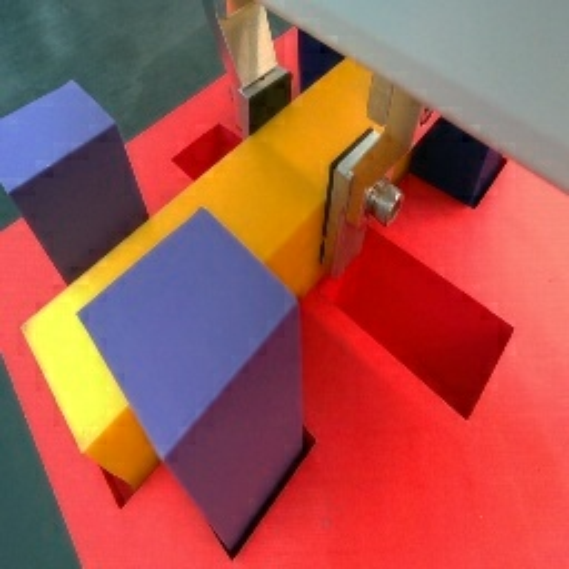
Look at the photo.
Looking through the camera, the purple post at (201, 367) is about 0.060 m away.
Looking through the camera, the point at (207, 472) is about 0.066 m away.
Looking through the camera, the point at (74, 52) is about 0.273 m away.
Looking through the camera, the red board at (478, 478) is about 0.095 m away.
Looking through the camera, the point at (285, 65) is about 0.226 m away.
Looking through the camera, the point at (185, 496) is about 0.101 m away.
